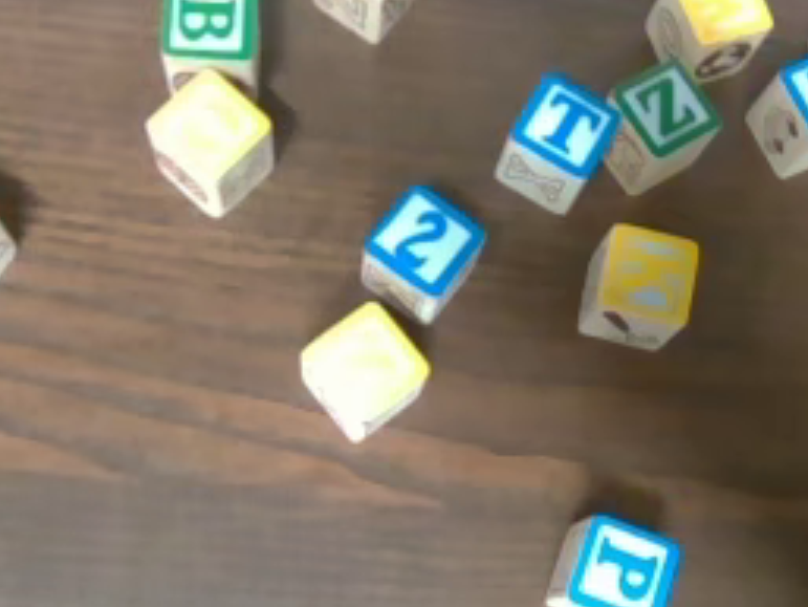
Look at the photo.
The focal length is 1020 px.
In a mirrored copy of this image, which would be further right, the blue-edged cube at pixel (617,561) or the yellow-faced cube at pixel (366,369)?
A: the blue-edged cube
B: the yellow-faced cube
B
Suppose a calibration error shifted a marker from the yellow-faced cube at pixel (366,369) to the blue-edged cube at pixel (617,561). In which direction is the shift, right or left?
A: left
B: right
B
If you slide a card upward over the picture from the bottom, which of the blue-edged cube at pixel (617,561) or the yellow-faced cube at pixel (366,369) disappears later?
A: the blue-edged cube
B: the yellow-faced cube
B
